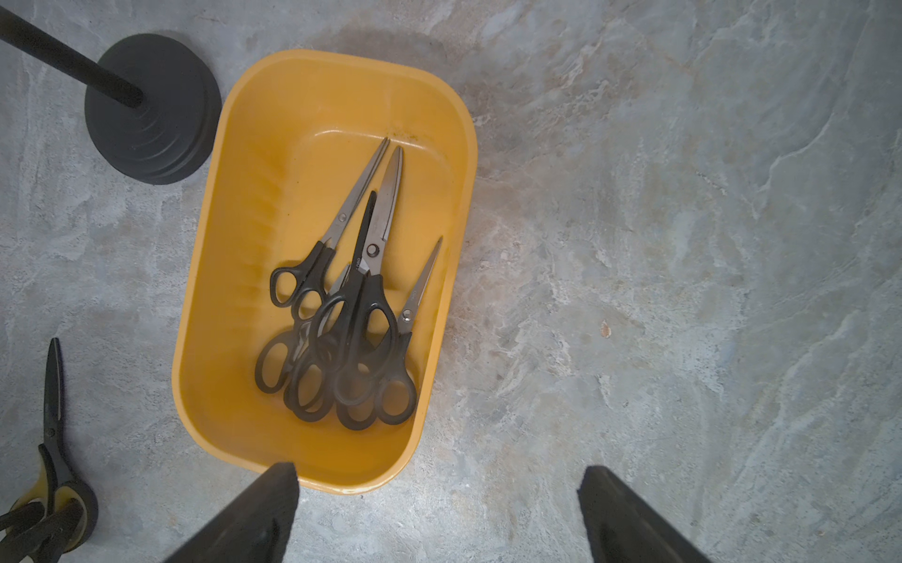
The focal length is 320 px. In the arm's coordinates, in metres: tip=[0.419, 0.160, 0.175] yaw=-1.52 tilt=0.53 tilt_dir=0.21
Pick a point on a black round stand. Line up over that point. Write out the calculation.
Black round stand: at (151, 96)
Going straight down, the gripper lands at: (458, 377)
Error right in the image ≈ -0.250 m
Error up in the image ≈ 0.215 m
Image right, in the arm's axes = (cos(yaw), sin(yaw)) = (cos(-1.52), sin(-1.52)) = (0.051, -0.999)
Image up, in the arm's axes = (-sin(yaw), cos(yaw)) = (0.999, 0.051)
Move = error right · image right + error up · image up = -0.250 · (0.051, -0.999) + 0.215 · (0.999, 0.051) = (0.202, 0.261) m
New position = tip + move = (0.419, 0.160) + (0.202, 0.261) = (0.621, 0.421) m
Distance to move = √(0.202² + 0.261²) = 0.330 m
Lined up before the move (within 0.02 m)? 0.330 ≥ 0.02, so no
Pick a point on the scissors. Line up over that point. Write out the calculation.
Scissors: at (308, 272)
Going straight down, the gripper lands at: (458, 377)
Error right in the image ≈ -0.122 m
Error up in the image ≈ 0.079 m
Image right, in the arm's axes = (cos(yaw), sin(yaw)) = (cos(-1.52), sin(-1.52)) = (0.051, -0.999)
Image up, in the arm's axes = (-sin(yaw), cos(yaw)) = (0.999, 0.051)
Move = error right · image right + error up · image up = -0.122 · (0.051, -0.999) + 0.079 · (0.999, 0.051) = (0.073, 0.126) m
New position = tip + move = (0.419, 0.160) + (0.073, 0.126) = (0.492, 0.286) m
Distance to move = √(0.073² + 0.126²) = 0.146 m
Lined up before the move (within 0.02 m)? 0.146 ≥ 0.02, so no
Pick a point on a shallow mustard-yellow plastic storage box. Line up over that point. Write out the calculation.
Shallow mustard-yellow plastic storage box: at (311, 110)
Going straight down, the gripper lands at: (458, 377)
Error right in the image ≈ -0.110 m
Error up in the image ≈ 0.192 m
Image right, in the arm's axes = (cos(yaw), sin(yaw)) = (cos(-1.52), sin(-1.52)) = (0.051, -0.999)
Image up, in the arm's axes = (-sin(yaw), cos(yaw)) = (0.999, 0.051)
Move = error right · image right + error up · image up = -0.110 · (0.051, -0.999) + 0.192 · (0.999, 0.051) = (0.186, 0.120) m
New position = tip + move = (0.419, 0.160) + (0.186, 0.120) = (0.605, 0.280) m
Distance to move = √(0.186² + 0.120²) = 0.221 m
Lined up before the move (within 0.02 m)? 0.221 ≥ 0.02, so no
